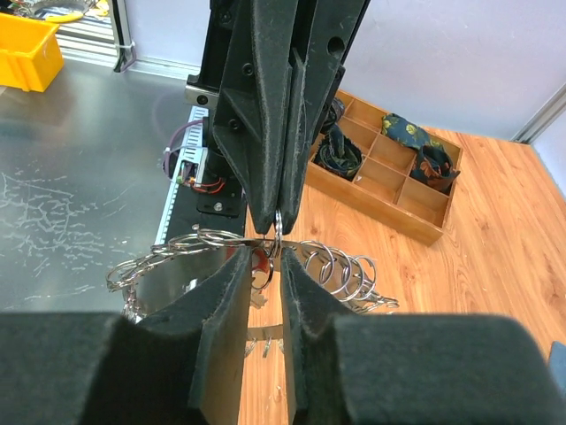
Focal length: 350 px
### Does point x=147, y=198 lie beyond 80 centimeters of the camera?
No.

### Does point x=388, y=66 lie beyond 100 centimeters of the camera?
No.

### Does point x=162, y=84 lie beyond 200 centimeters of the camera?
No.

### Does point x=74, y=150 lie beyond 100 centimeters of the camera?
No.

